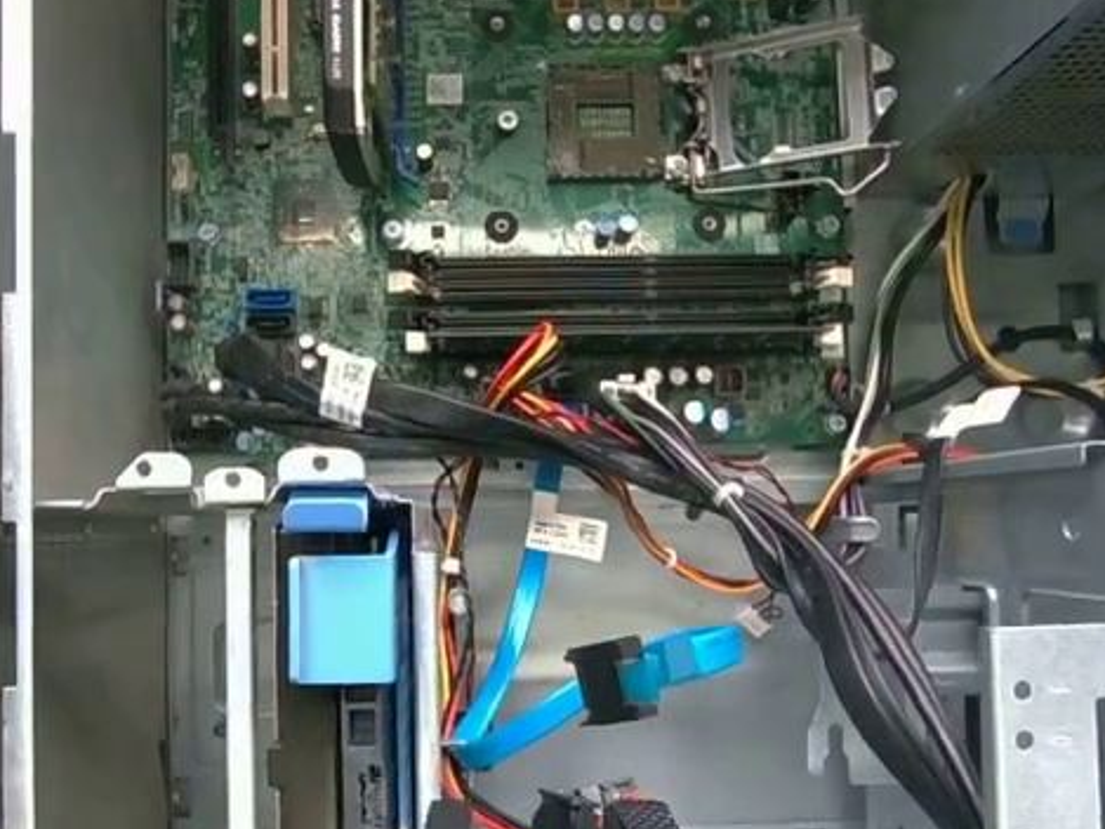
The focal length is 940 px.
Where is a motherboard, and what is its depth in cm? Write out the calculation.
Position in the image: (458, 128)
Edges: (170, 168), (856, 181)
Size in pixels = sqrt((856 - 170)**2 + (181 - 168)**2) = 686 px
Physical size ~ 24.2 cm
Distance from the camera = focal length * physical size / size in pixels = 940 * 24.2 / 686 = 33.2 cm
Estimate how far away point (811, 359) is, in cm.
33.7
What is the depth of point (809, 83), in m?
0.339
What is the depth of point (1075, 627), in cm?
18.8
